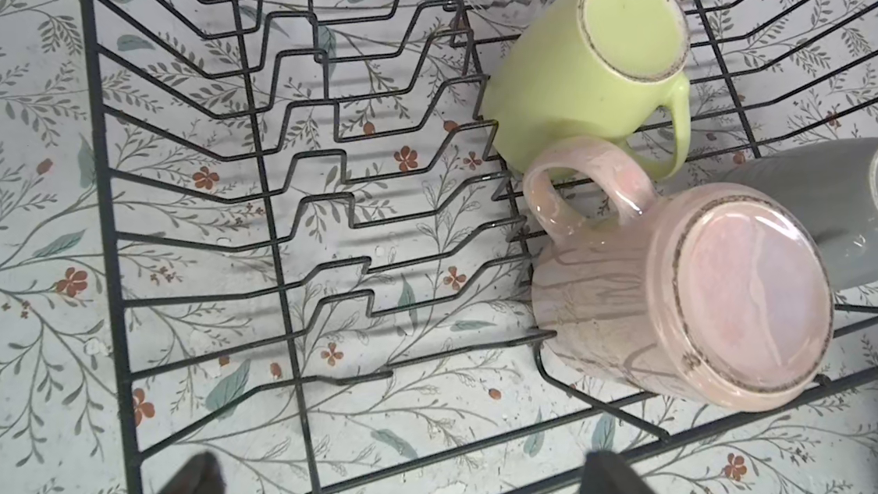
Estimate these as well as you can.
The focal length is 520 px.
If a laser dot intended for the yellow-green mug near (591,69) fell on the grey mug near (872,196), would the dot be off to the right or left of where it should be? Right.
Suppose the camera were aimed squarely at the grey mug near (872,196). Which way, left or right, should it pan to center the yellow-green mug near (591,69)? Left.
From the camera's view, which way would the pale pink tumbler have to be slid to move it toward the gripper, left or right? Left.
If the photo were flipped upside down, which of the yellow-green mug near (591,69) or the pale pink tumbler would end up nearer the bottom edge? The yellow-green mug.
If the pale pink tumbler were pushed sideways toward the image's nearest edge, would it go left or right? Right.
